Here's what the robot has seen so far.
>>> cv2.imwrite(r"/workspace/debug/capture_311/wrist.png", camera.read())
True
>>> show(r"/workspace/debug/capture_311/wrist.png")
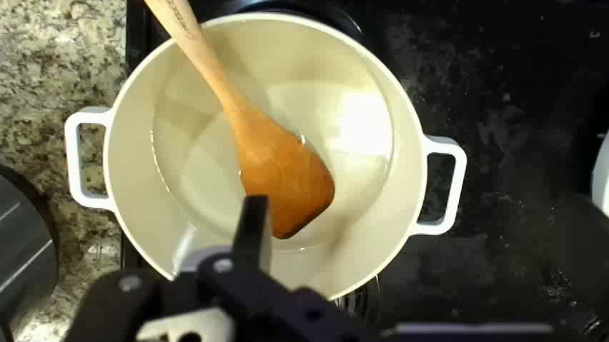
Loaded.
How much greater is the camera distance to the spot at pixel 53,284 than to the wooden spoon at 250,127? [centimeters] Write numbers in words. seventeen centimetres
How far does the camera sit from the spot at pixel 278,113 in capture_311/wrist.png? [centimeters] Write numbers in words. forty-nine centimetres
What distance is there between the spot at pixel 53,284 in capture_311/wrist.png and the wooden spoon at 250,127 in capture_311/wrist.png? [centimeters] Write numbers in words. thirty-four centimetres
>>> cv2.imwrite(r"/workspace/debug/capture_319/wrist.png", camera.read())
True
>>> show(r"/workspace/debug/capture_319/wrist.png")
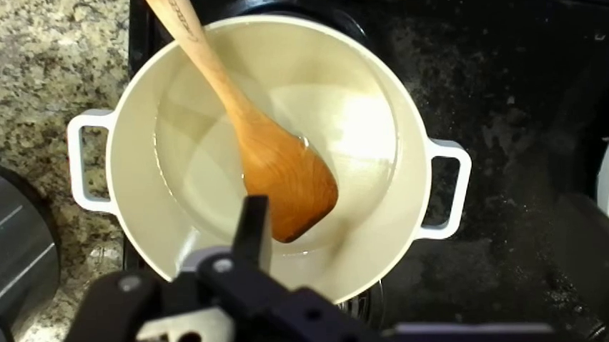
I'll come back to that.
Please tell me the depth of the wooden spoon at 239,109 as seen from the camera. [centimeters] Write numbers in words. forty centimetres
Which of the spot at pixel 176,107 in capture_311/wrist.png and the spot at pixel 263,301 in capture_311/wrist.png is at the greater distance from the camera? the spot at pixel 176,107 in capture_311/wrist.png
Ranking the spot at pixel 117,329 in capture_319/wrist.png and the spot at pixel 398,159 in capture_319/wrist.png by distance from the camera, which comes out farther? the spot at pixel 398,159 in capture_319/wrist.png
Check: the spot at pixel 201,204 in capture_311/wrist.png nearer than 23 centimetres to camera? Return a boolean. false
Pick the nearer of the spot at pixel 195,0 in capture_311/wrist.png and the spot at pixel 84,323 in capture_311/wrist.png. the spot at pixel 84,323 in capture_311/wrist.png
